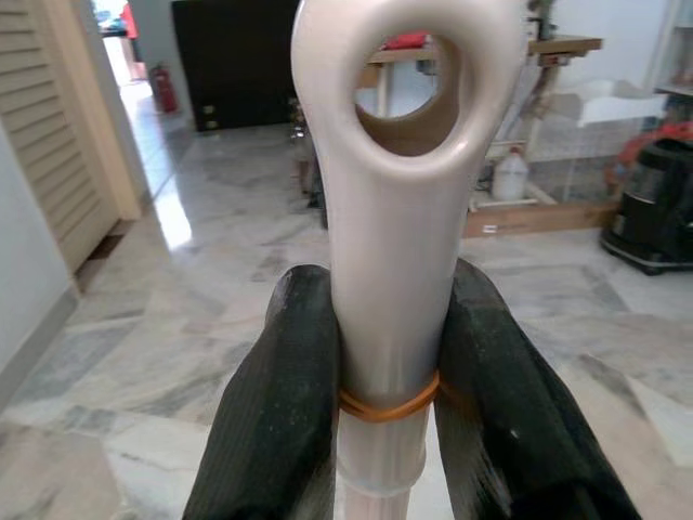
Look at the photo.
Operator: Is the cream broom handle @ column 392, row 249 nearer to the point the photo was taken from than the spot at column 118, row 413?
Robot: yep
Operator: Estimate the distance from the camera to the spot at column 44, row 432.
Robot: approx. 1047 millimeters
Operator: Is the distance from the camera to the spot at column 408, row 470 greater than the distance to the spot at column 443, row 180?
Robot: yep
